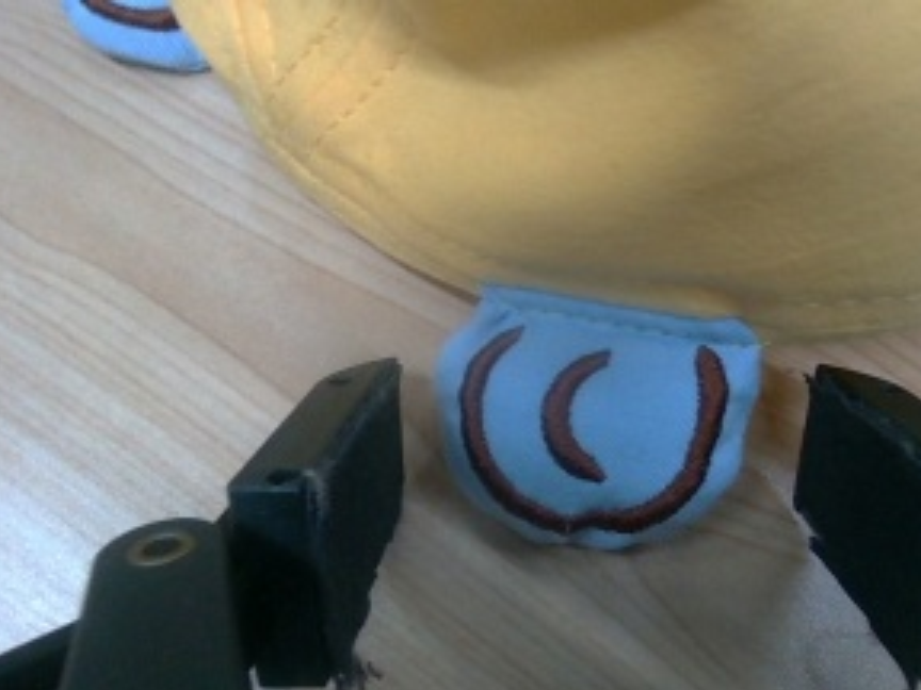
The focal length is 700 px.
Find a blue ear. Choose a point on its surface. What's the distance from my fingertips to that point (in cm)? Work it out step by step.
Where the fingertips would meet: at (588, 423), depth: about 11.2 cm
Blue ear: at (596, 391), depth: about 9.2 cm
Ahead = object depth - fingertip depth = 9.2 - 11.2 = -2.0 cm
Right of the fingertips: about 0.0 cm
Down from the fingertips: about -0.5 cm
Distance = sqrt(ahead^2 + right^2 + down^2) = sqrt((-2.0)^2 + 0.0^2 + (-0.5)^2) = 2.1 cm
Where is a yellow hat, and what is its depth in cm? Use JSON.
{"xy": [631, 193], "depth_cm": 8.0}
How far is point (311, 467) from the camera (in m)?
0.066
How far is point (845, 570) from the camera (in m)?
0.082
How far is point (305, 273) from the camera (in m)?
0.121
